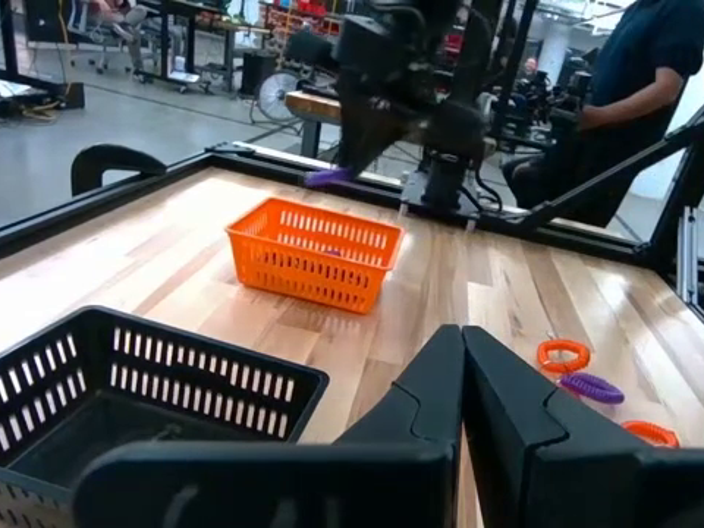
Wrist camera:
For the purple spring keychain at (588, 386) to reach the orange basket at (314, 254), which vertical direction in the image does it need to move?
up
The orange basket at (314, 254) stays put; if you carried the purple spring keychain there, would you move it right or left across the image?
left
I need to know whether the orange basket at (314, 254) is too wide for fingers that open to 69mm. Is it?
Yes
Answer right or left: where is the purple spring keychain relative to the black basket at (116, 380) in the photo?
right
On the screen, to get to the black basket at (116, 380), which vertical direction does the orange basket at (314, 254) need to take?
down
